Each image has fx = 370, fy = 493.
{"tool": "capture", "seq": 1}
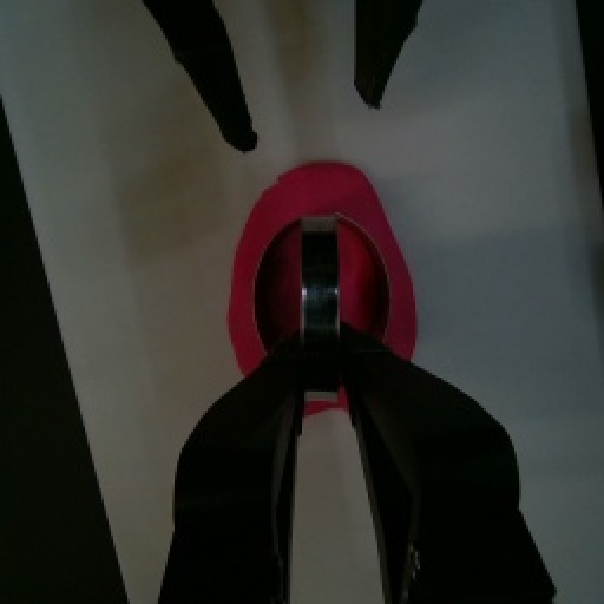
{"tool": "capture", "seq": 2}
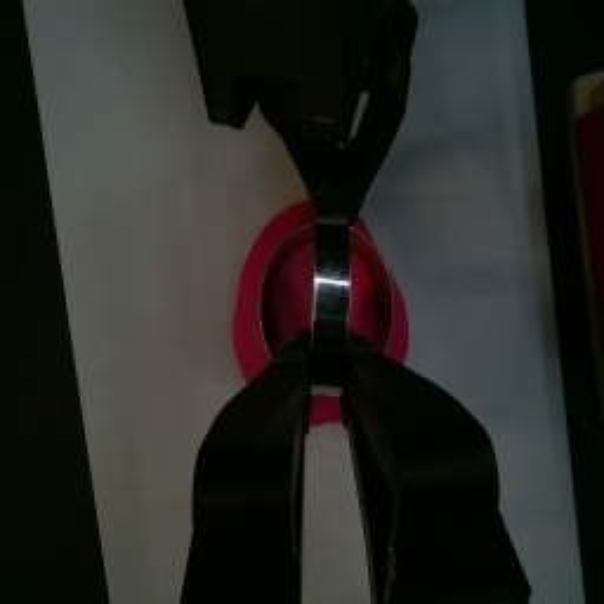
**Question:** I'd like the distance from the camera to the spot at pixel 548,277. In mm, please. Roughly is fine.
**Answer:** About 196 mm

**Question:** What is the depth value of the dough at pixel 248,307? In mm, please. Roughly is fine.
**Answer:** About 192 mm

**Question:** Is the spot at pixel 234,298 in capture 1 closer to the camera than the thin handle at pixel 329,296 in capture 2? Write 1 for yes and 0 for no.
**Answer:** 0

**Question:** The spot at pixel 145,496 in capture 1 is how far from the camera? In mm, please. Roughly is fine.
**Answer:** About 189 mm

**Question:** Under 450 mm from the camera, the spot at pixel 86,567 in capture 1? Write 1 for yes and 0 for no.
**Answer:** 1

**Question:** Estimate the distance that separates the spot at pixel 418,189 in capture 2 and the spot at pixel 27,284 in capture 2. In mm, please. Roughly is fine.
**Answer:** About 212 mm

